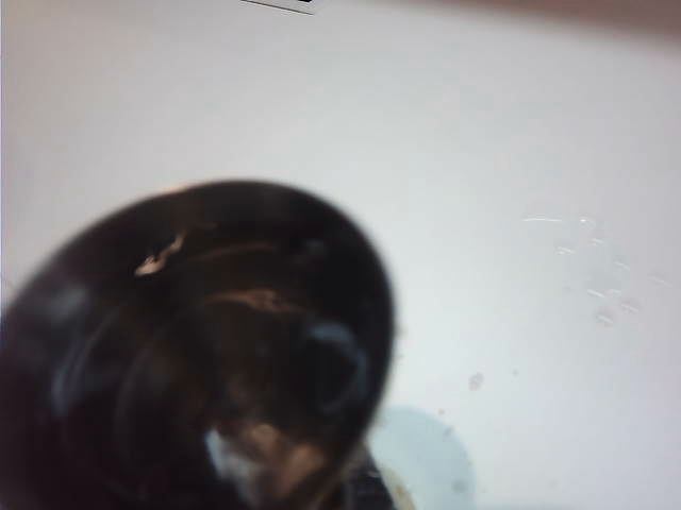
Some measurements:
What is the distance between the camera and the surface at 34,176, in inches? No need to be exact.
11 inches
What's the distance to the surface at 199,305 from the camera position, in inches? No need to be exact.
7 inches
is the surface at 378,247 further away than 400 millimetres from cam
nope
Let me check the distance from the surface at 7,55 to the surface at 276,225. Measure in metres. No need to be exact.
0.31 metres
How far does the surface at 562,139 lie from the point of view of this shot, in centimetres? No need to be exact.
25 centimetres
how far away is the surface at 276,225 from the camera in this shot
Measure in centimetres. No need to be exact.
22 centimetres
